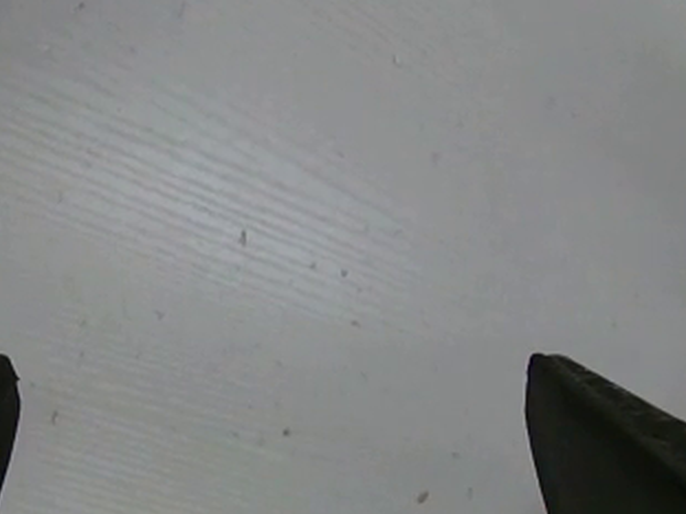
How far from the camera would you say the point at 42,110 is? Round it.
0.27 m
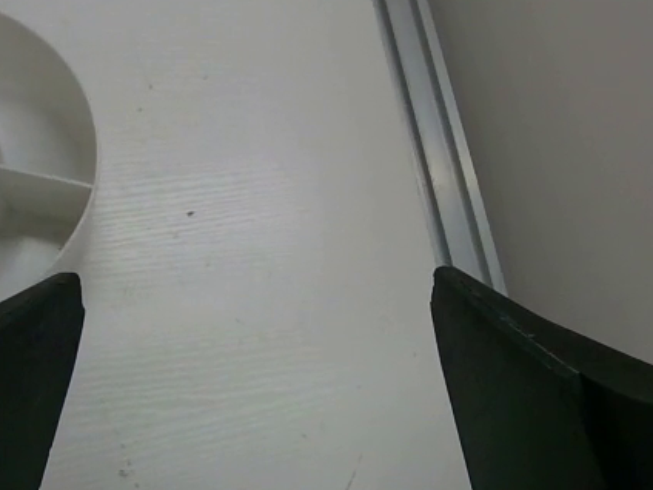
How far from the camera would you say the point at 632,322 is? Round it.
0.40 m
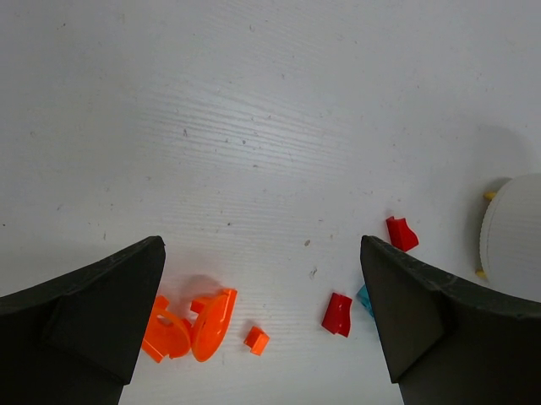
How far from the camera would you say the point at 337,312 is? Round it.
0.29 m
